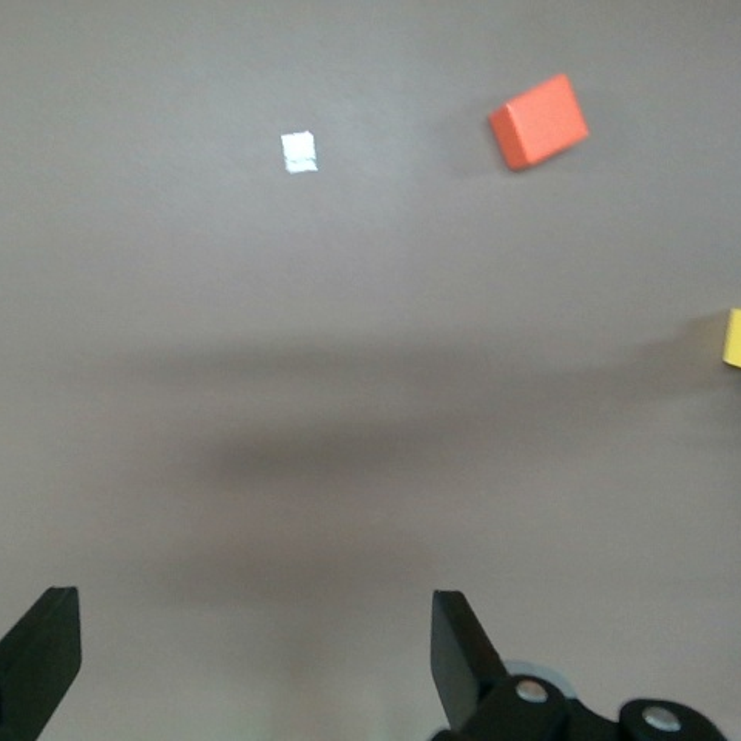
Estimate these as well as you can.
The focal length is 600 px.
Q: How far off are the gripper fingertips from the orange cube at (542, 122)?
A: around 44.2cm
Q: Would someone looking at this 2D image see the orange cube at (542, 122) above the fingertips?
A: yes
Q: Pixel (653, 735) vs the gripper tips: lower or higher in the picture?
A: lower
